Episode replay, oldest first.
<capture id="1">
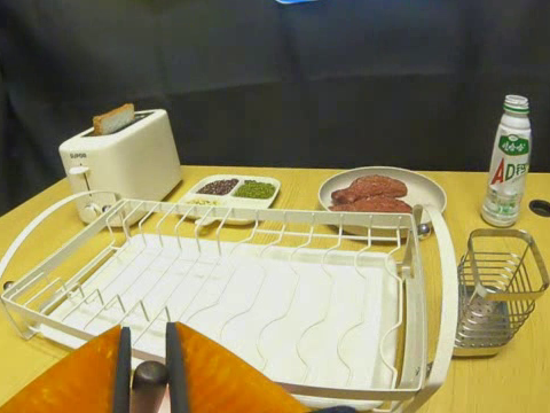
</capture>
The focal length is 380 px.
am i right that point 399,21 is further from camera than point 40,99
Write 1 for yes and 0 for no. 0
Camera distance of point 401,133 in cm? 74.2 cm
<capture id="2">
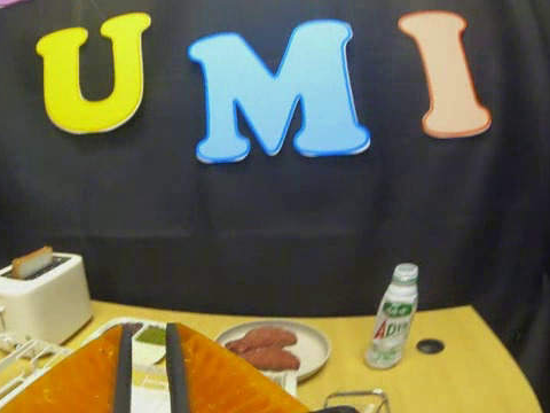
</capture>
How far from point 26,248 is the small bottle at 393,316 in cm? 88.9 cm
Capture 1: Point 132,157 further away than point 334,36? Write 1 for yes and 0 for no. 0
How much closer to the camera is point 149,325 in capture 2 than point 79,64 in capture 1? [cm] 12.4 cm
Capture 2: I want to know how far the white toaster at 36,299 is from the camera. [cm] 51.6 cm
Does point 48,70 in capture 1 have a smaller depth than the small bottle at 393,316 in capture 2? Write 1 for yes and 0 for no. 0
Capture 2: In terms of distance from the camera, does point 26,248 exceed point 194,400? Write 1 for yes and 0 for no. 1
